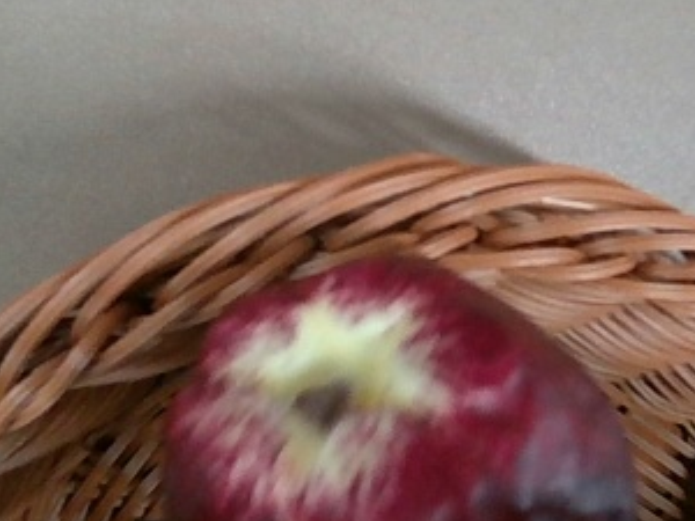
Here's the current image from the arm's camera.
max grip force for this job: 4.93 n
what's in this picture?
a dark red apple with a pale yellow patch around its stem hollow sits in a brown wicker basket on a plain grey surface.
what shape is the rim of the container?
curved, like an arc
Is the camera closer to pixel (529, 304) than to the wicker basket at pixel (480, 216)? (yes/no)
no
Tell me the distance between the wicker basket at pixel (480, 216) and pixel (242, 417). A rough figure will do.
approx 46 mm
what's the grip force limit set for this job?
the grip force limit is 4.93 n.
